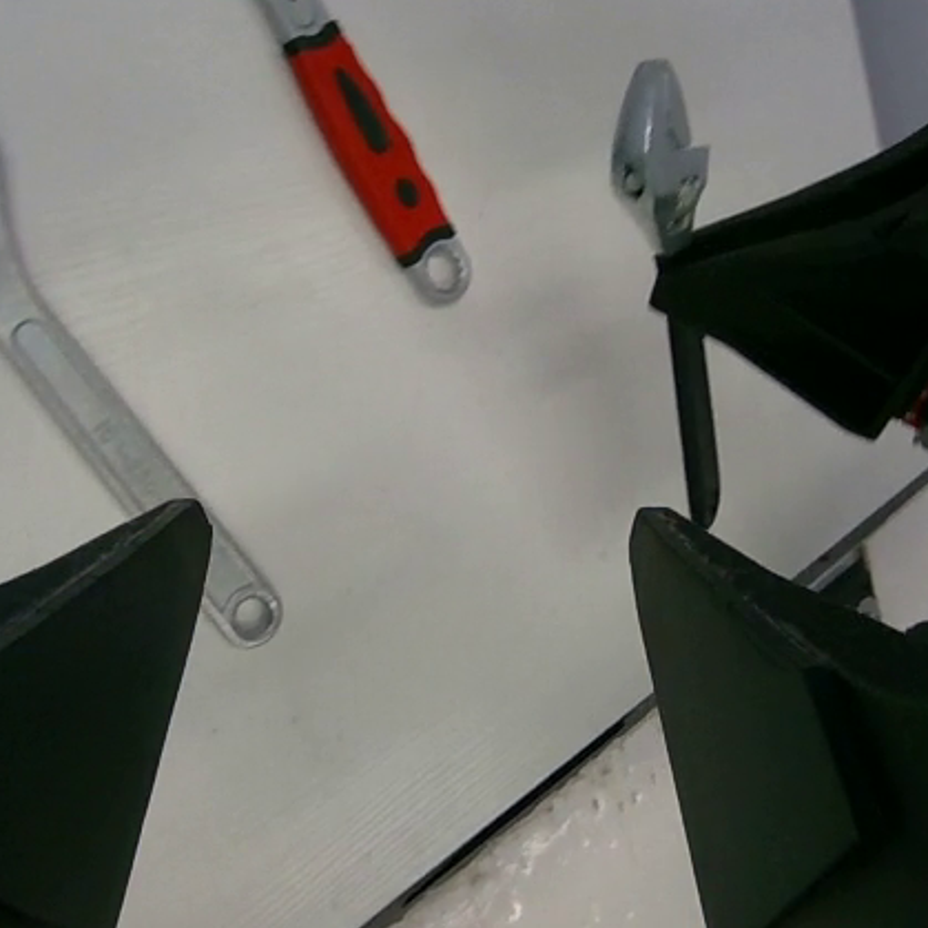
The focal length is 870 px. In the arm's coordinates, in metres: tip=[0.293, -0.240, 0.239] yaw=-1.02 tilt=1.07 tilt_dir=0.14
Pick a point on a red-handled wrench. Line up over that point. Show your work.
Red-handled wrench: pixel (368, 145)
Where the gripper would land: (98, 489)
Error right in the image ≈ 0.103 m
Error up in the image ≈ 0.149 m
Image right, in the arm's axes = (cos(yaw), sin(yaw)) = (cos(-1.02), sin(-1.02)) = (0.523, -0.852)
Image up, in the arm's axes = (-sin(yaw), cos(yaw)) = (0.852, 0.523)
Move = error right × image right + error up × image up = 0.103 × (0.523, -0.852) + 0.149 × (0.852, 0.523) = (0.181, -0.010) m
Goal = tip + move = (0.293, -0.240) + (0.181, -0.010) = (0.474, -0.250) m
Length of the move = √(0.181² + (-0.010)²) = 0.181 m
Lined up before the move (within 0.02 m)? 0.181 ≥ 0.02, so no
